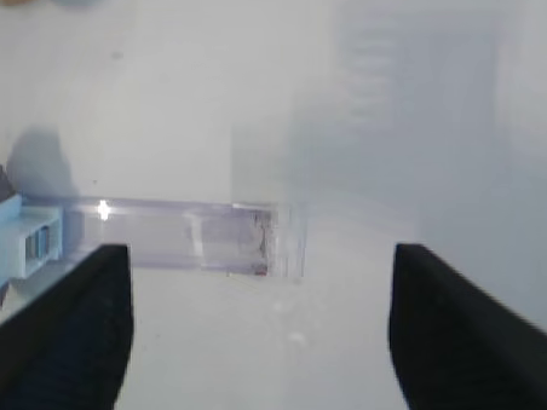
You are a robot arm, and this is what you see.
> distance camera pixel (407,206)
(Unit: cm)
about 29.6 cm
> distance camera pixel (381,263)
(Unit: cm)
about 30.2 cm
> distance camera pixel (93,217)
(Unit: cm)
about 29.3 cm
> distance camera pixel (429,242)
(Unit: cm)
about 30.0 cm
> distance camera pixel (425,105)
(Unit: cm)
about 28.5 cm
